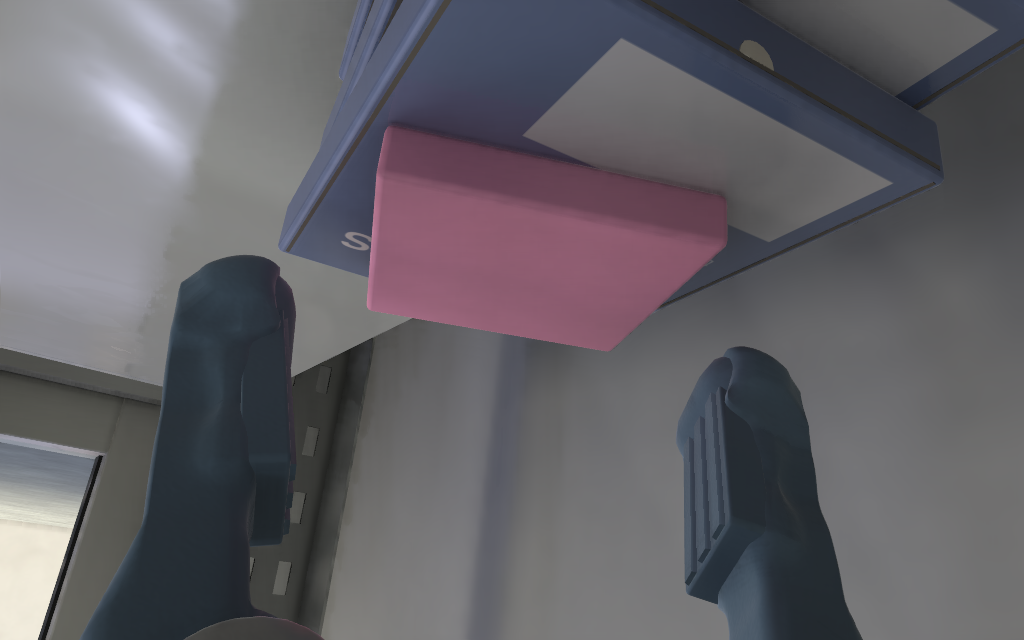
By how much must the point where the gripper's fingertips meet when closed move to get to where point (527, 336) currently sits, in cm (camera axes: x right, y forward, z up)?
(0.5, 2.6, 0.3)

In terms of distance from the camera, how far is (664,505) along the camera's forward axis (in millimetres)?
371

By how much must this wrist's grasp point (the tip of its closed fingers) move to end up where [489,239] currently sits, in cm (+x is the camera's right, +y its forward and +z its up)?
(-0.1, -1.1, 1.9)

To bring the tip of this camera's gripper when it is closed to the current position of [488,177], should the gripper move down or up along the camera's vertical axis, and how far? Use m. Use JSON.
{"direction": "up", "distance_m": 0.026}

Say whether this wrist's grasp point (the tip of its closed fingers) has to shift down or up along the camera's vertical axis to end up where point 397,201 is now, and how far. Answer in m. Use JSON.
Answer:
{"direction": "up", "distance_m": 0.023}

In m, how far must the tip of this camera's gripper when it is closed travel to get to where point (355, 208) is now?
0.036

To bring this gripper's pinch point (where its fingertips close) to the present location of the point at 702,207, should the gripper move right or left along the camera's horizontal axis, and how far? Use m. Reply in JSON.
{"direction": "right", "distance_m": 0.030}

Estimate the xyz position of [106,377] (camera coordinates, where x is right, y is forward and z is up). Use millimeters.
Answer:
(-342, 609, -49)

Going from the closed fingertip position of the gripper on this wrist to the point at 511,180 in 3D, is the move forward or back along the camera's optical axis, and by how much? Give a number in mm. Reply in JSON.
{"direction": "back", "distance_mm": 21}

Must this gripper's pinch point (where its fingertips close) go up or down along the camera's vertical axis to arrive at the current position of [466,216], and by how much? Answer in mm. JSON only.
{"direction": "up", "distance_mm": 21}

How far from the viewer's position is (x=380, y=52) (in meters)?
0.098

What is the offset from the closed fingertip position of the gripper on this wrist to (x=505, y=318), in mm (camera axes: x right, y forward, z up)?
(1, 18, 7)

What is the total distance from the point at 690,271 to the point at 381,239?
0.049 m

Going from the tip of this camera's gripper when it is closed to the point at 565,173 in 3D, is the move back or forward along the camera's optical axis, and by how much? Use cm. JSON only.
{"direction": "back", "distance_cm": 1.9}

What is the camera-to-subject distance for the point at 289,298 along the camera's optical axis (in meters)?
0.108

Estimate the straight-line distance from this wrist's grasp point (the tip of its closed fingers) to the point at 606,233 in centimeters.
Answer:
3.0

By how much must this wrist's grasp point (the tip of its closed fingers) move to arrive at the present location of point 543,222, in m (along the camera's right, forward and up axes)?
(0.007, -0.018, 0.020)

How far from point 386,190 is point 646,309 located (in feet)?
0.175

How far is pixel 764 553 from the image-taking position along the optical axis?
91mm

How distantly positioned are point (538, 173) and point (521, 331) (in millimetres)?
49
